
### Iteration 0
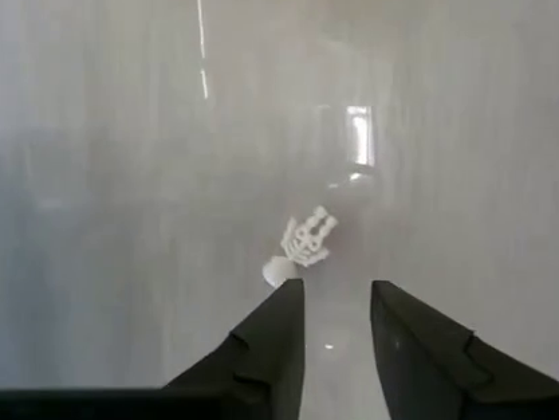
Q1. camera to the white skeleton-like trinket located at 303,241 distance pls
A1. about 0.172 m


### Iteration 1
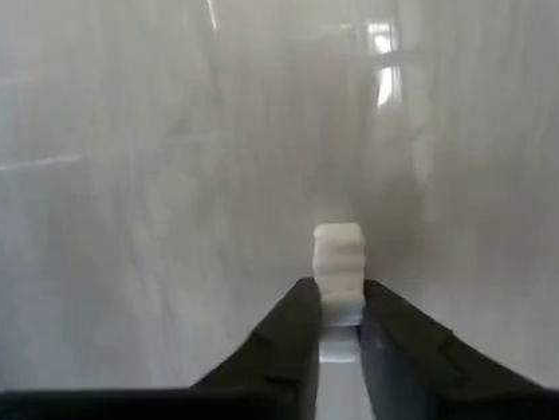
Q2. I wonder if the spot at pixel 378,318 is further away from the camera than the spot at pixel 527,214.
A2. no

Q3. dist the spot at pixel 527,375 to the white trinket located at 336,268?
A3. about 0.064 m

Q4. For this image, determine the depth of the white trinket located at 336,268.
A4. about 0.102 m

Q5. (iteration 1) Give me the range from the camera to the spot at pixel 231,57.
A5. about 0.101 m

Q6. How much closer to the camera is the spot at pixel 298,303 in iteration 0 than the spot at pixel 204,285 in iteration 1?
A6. 0.023 m

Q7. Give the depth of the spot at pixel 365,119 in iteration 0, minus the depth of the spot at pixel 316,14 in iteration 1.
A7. 0.072 m

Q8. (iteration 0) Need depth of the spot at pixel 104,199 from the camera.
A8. about 0.173 m

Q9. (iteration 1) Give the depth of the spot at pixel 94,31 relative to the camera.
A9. about 0.102 m

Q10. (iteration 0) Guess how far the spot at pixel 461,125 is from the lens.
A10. about 0.169 m

